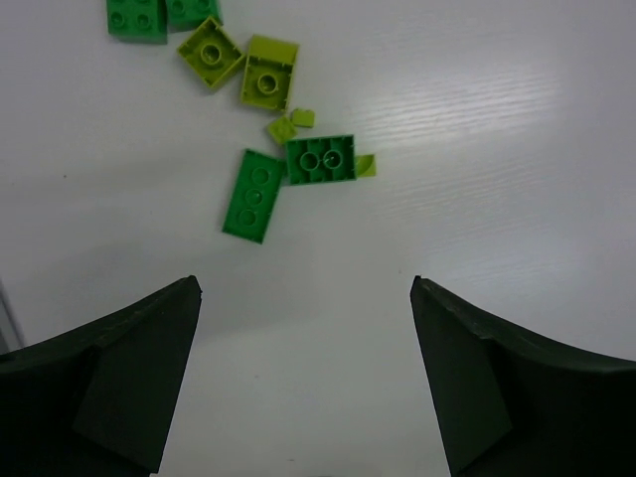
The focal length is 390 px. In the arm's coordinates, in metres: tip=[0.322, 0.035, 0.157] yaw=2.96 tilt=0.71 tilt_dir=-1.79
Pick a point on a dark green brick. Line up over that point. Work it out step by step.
Dark green brick: pixel (320, 160)
Where the gripper would land: (306, 230)
Offset right in the picture: about 0.011 m
Offset up in the picture: about 0.052 m
Picture right, in the arm's axes = (cos(yaw), sin(yaw)) = (cos(2.96), sin(2.96)) = (-0.984, 0.181)
Picture up, in the arm's axes = (-sin(yaw), cos(yaw)) = (-0.181, -0.984)
Move = offset right * picture right + offset up * picture up = 0.011 * (-0.984, 0.181) + 0.052 * (-0.181, -0.984) = (-0.020, -0.049) m
Goal = tip + move = (0.322, 0.035) + (-0.020, -0.049) = (0.302, -0.014) m
Length of the move = sqrt((-0.020)^2 + (-0.049)^2) = 0.053 m
Lined up before the move (within 0.02 m)? 0.053 >= 0.02, so no
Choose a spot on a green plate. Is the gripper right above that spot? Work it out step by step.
Green plate: pixel (253, 195)
Where the gripper would land: (306, 230)
Offset right in the picture: about -0.038 m
Offset up in the picture: about 0.028 m
Picture right, in the arm's axes = (cos(yaw), sin(yaw)) = (cos(2.96), sin(2.96)) = (-0.984, 0.181)
Picture up, in the arm's axes = (-sin(yaw), cos(yaw)) = (-0.181, -0.984)
Move = offset right * picture right + offset up * picture up = -0.038 * (-0.984, 0.181) + 0.028 * (-0.181, -0.984) = (0.032, -0.034) m
Goal = tip + move = (0.322, 0.035) + (0.032, -0.034) = (0.354, 0.001) m
Length of the move = sqrt(0.032^2 + (-0.034)^2) = 0.047 m
Lined up (within 0.02 m)? 0.047 >= 0.02, so no
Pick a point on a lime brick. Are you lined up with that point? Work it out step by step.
Lime brick: pixel (269, 73)
Where the gripper would land: (306, 230)
Offset right in the picture: about -0.022 m
Offset up in the picture: about 0.109 m
Picture right, in the arm's axes = (cos(yaw), sin(yaw)) = (cos(2.96), sin(2.96)) = (-0.984, 0.181)
Picture up, in the arm's axes = (-sin(yaw), cos(yaw)) = (-0.181, -0.984)
Move = offset right * picture right + offset up * picture up = -0.022 * (-0.984, 0.181) + 0.109 * (-0.181, -0.984) = (0.002, -0.111) m
Goal = tip + move = (0.322, 0.035) + (0.002, -0.111) = (0.324, -0.076) m
Length of the move = sqrt(0.002^2 + (-0.111)^2) = 0.111 m
Lined up (within 0.02 m)? 0.111 >= 0.02, so no
